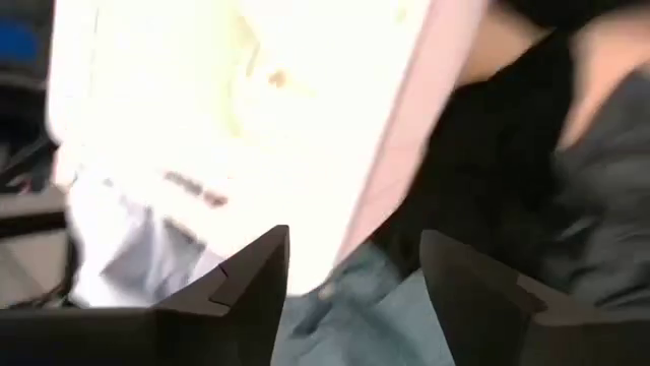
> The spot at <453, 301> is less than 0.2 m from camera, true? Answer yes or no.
yes
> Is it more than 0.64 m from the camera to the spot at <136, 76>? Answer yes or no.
no
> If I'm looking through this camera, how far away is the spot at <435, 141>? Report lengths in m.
The depth is 0.321 m.
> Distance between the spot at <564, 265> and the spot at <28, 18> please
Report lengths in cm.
Estimated: 73.0 cm.
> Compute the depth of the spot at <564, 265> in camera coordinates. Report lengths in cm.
Around 26.5 cm.
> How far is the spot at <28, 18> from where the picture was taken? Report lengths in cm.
I'd say 47.7 cm.
